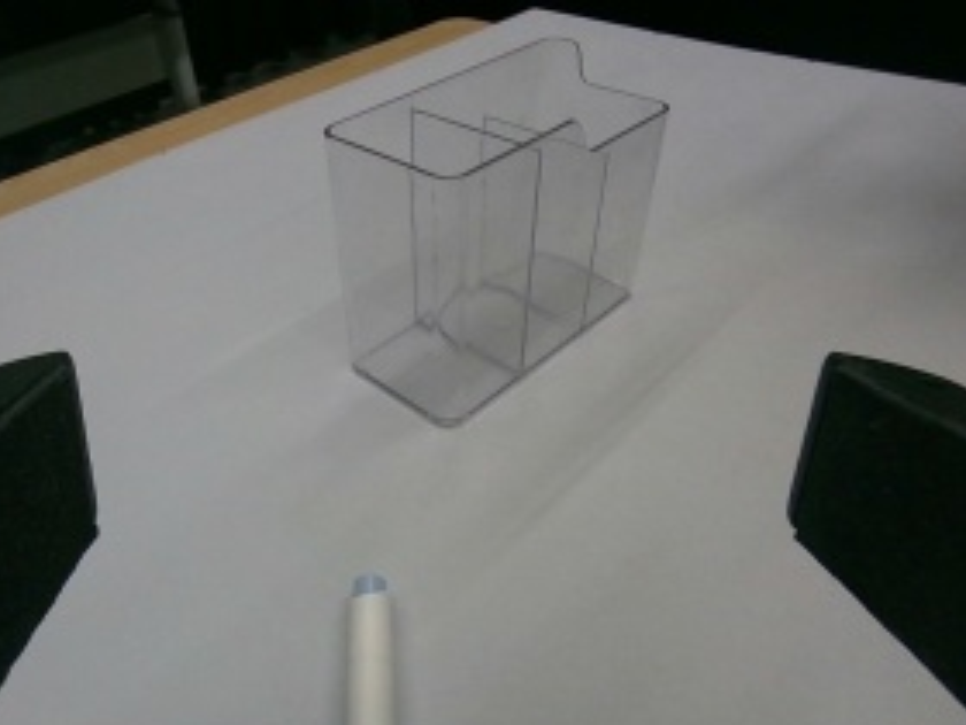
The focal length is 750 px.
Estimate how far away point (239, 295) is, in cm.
36.6
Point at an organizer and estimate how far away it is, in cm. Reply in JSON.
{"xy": [495, 167], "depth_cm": 22.7}
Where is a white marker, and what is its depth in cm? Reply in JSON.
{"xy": [367, 647], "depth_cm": 20.6}
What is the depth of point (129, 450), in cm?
28.8
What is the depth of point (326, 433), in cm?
28.9
